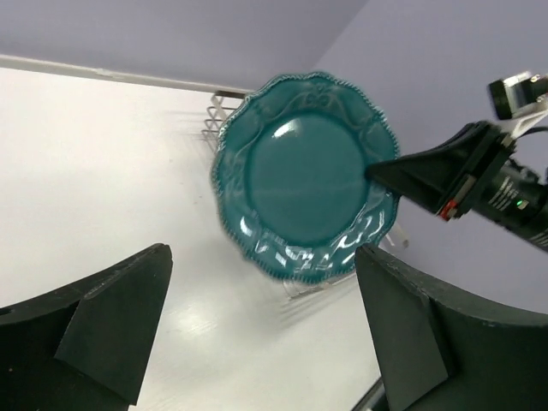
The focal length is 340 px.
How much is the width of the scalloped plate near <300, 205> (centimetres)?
19.4 centimetres, roughly.
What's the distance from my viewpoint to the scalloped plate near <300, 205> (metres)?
I'd say 0.341 metres.
